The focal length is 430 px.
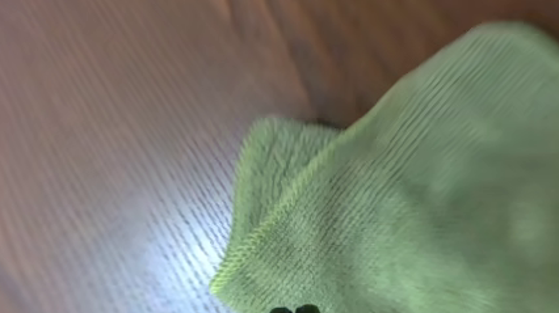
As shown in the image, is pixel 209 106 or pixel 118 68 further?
pixel 118 68

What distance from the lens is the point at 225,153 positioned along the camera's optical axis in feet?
0.651

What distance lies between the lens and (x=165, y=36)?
0.216m

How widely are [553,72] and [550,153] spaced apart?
0.089 feet

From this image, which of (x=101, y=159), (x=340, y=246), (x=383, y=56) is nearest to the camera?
(x=340, y=246)

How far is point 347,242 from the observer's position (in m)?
0.142

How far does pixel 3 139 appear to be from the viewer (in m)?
0.248

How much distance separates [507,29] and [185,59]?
14.0 cm

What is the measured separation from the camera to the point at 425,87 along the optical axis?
0.487 feet

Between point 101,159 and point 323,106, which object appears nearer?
point 323,106

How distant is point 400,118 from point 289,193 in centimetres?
4.7

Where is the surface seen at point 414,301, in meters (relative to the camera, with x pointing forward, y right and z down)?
(0.136, 0.044, 0.048)

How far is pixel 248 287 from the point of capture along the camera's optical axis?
14.9cm

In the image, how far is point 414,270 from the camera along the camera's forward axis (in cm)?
13.7

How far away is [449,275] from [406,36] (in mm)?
97

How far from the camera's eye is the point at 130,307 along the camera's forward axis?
208mm

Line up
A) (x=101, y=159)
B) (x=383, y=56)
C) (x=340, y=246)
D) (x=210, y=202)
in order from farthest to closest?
(x=101, y=159), (x=210, y=202), (x=383, y=56), (x=340, y=246)

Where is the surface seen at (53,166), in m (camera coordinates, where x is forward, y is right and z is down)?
(0.233, -0.123, 0.006)

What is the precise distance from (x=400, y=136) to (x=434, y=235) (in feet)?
0.115

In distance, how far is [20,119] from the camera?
0.802ft

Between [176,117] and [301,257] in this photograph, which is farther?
[176,117]

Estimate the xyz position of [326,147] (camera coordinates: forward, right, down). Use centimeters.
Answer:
(15.5, 1.7, -0.3)

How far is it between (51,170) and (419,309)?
0.656 feet
